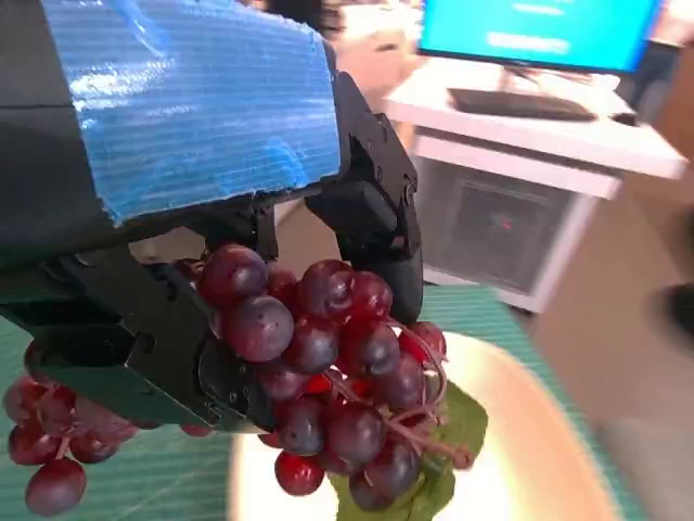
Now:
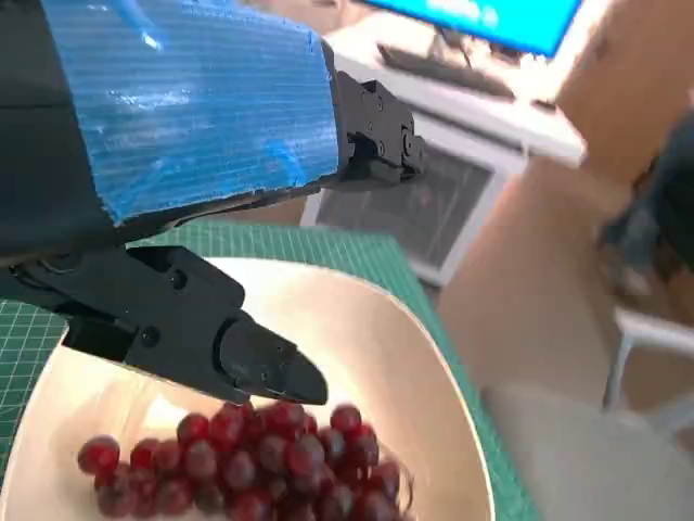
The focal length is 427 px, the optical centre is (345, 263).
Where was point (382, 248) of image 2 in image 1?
[479, 294]
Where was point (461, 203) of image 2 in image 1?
[547, 227]
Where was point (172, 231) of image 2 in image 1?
hidden
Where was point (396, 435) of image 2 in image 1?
[519, 476]
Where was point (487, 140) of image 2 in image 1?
[568, 164]
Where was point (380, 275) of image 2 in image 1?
[481, 322]
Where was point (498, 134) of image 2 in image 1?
[579, 157]
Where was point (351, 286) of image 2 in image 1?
[462, 340]
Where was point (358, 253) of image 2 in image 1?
[458, 302]
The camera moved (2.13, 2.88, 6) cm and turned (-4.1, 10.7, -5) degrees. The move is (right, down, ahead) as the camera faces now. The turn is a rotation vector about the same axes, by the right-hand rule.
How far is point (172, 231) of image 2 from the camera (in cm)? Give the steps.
Match in image 1: hidden, so can't triangulate
Depth ≈ 41.4 cm
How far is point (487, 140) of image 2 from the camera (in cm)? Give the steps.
Match in image 1: (568, 164)
Lens distortion: small
Corrected for the turn = (568, 164) rotated by (4.1, -10.7, 5) degrees = (486, 156)
Shift in y = 156 − 140 = 16 px
Pixels from centre = 156 − 263 = -107 px
Depth = (focal length × move down − pixels from centre × move ahead) ÷ shift = (427 × 2.88 − (-107) × 6) ÷ 16 = (1229.76 − (-642)) ÷ 16 = 1871.76 ÷ 16 = 117.0 cm
